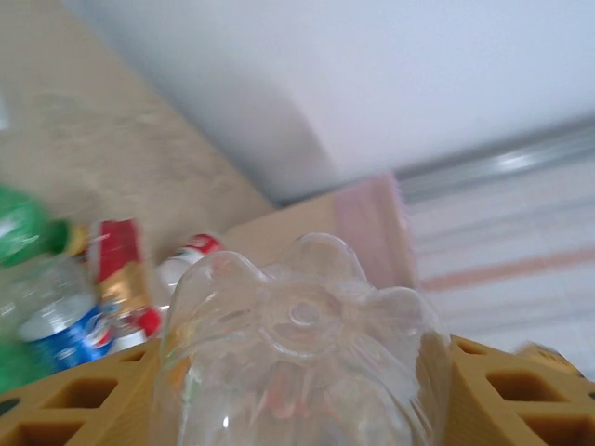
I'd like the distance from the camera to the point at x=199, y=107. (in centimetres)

approximately 72.9 centimetres

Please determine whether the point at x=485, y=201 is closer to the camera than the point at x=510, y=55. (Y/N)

N

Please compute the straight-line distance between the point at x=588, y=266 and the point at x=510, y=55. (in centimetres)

approximately 46.1 centimetres

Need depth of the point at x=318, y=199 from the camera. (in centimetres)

approximately 58.6 centimetres

